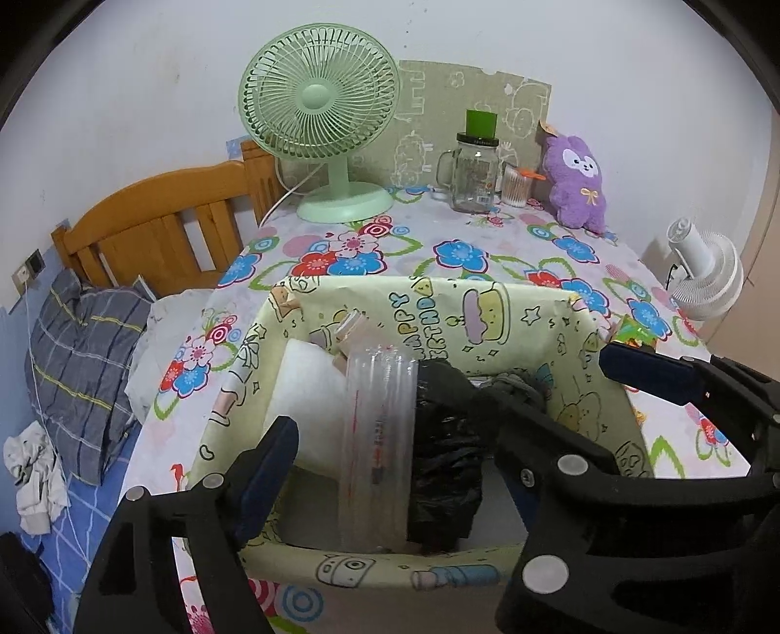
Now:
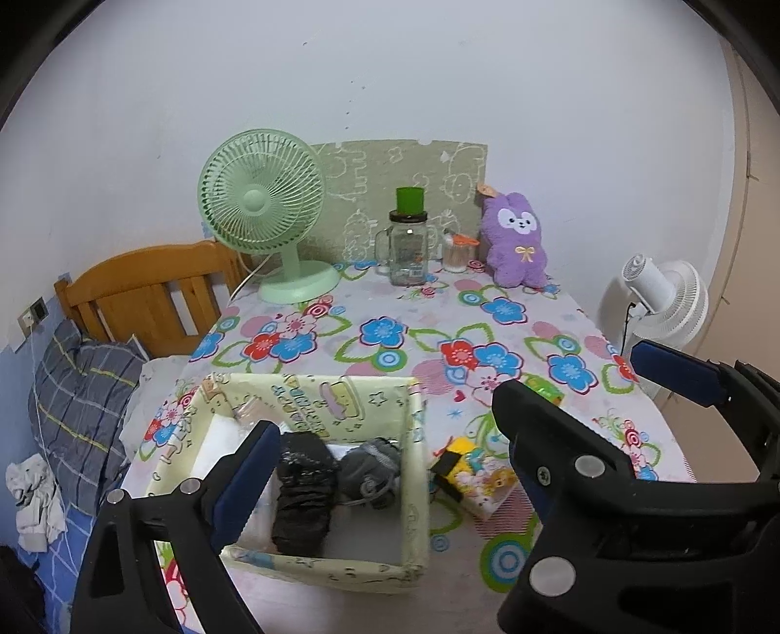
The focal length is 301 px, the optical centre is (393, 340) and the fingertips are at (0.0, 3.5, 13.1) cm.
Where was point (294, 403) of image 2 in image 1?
[417, 320]
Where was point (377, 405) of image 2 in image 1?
[528, 324]
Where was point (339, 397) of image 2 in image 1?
[486, 311]
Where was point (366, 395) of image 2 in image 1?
[520, 309]
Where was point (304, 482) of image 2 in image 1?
[451, 431]
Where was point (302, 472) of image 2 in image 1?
[444, 417]
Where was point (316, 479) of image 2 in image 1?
[462, 427]
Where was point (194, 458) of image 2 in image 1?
[265, 408]
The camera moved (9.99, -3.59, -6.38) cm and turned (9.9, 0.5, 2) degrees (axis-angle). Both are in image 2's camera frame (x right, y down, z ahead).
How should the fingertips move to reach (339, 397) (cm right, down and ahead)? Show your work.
Match in image 1: (486, 311)
Lens distortion: small
Without the rotation = (486, 311) rotated by (-9.9, -0.5, -2) degrees = (483, 360)
Parallax in x = 483 - 339 = 144 px
Pixels from centre = 483 - 393 = 90 px
Depth = (focal length · move right - pixels from centre · move ahead) / parallax = (301 · 9.99 - 90 · (-6.38)) / 144 = (3006.99 - (-574.2)) / 144 = 3581.19 / 144 = 24.9 cm
Right of the camera ≈ -4.6 cm
Down from the camera ≈ 4.8 cm
Offset = (right, down, depth) - fingertips = (-4.6, 4.8, 24.9) - (0.0, 3.5, 13.1) = (-4.6, 1.3, 11.8) cm
Between the fingers? no
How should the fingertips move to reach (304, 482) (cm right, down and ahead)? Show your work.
Match in image 1: (451, 431)
Lens distortion: too large to triangulate
Depth ≈ 20.7 cm
Right of the camera ≈ -6.9 cm
Down from the camera ≈ 10.9 cm
Offset = (right, down, depth) - fingertips = (-6.9, 10.9, 20.7) - (0.0, 3.5, 13.1) = (-6.9, 7.4, 7.6) cm
Between the fingers? no
